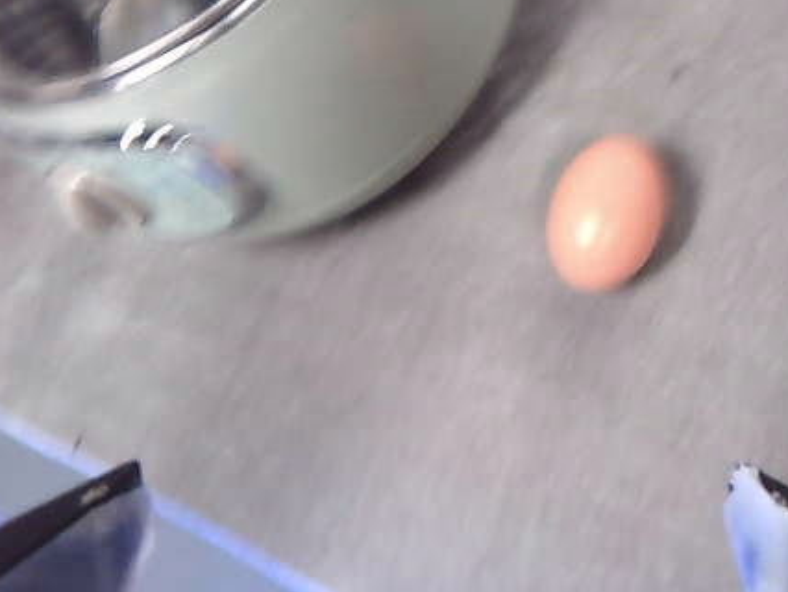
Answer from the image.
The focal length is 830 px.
### To put the pot at x=245, y=87 where the egg is, should it go right or left in the photo?
right

### is the egg less than 0.84 inches across
No.

### To reach the pot at x=245, y=87, which vertical direction in the picture must the egg travel?
up

